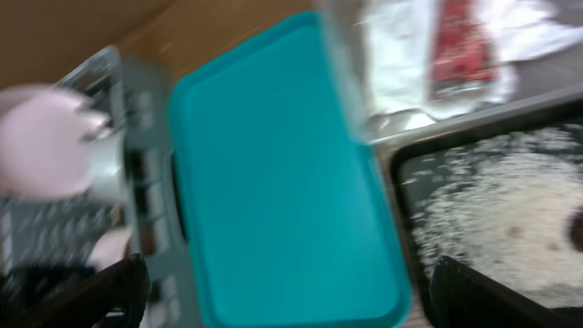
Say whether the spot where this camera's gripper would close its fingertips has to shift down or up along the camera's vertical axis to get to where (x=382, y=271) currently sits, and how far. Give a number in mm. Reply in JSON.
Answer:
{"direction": "down", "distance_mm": 89}

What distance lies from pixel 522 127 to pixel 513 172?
1.80 inches

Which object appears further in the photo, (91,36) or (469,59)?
(91,36)

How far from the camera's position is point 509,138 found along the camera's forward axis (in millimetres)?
294

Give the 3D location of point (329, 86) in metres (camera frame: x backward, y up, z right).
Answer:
(-0.385, 0.100, 0.053)

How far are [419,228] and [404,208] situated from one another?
1.03 inches

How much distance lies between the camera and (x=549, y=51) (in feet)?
0.897

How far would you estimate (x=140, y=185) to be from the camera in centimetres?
42.5

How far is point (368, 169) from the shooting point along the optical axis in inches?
13.84

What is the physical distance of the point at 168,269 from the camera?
0.424 m

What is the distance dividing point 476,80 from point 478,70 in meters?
0.011

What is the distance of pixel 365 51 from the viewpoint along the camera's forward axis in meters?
0.360

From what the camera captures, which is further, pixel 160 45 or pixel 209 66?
pixel 160 45

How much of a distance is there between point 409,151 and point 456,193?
0.065 meters

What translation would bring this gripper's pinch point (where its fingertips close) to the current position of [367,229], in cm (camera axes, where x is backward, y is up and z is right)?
(-25.5, -4.4, 9.3)

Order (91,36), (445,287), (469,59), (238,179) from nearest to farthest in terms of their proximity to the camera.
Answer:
(445,287)
(469,59)
(238,179)
(91,36)

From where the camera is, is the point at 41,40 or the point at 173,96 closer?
the point at 173,96

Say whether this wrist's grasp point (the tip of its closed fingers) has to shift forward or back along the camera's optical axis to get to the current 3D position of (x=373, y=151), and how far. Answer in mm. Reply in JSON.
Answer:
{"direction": "forward", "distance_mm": 254}

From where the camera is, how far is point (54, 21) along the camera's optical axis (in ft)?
1.750

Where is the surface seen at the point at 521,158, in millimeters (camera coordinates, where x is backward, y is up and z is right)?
(-288, 4, 229)

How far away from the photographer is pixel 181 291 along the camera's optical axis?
1.429ft

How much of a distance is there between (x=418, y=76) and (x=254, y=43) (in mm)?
236

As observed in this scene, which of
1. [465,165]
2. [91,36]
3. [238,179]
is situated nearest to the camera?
[465,165]

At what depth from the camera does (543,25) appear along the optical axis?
274mm

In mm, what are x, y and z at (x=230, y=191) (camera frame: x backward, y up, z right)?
(-447, -44, -89)

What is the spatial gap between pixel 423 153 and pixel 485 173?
0.062 m

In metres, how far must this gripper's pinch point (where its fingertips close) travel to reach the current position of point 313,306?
0.317
